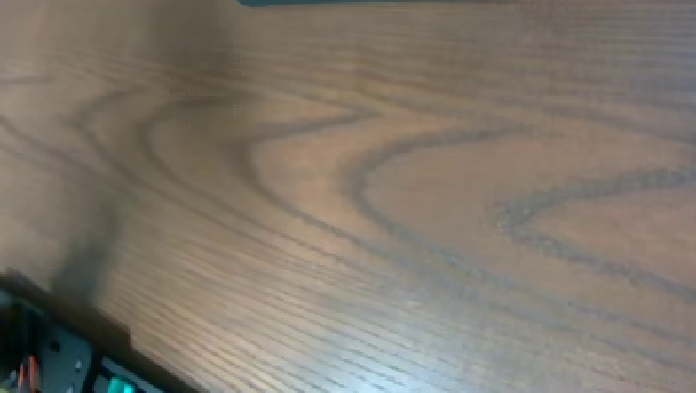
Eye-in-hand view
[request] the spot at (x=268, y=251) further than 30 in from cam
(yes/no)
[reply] No.
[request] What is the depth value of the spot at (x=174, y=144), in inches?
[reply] It's roughly 17.2 in from the lens.
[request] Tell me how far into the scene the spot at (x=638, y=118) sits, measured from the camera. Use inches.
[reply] 11.2 in from the camera.
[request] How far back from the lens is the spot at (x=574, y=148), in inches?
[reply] I'd estimate 11.6 in.
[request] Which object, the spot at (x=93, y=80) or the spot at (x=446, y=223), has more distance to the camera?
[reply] My answer is the spot at (x=93, y=80).
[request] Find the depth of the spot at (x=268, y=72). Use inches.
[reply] The camera is 16.0 in from the spot at (x=268, y=72).
